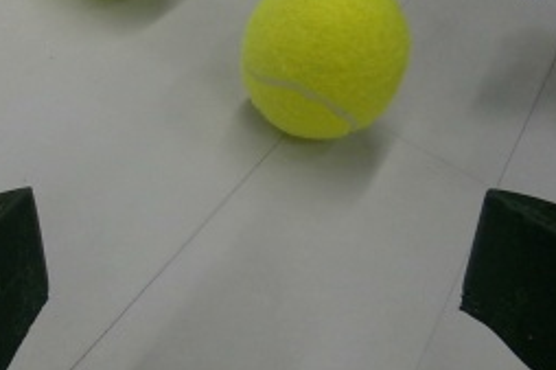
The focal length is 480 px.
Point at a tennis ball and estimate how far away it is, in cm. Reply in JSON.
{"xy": [327, 36], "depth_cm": 16.6}
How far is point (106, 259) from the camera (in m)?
0.167
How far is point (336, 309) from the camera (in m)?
0.170
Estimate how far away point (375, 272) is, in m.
0.182
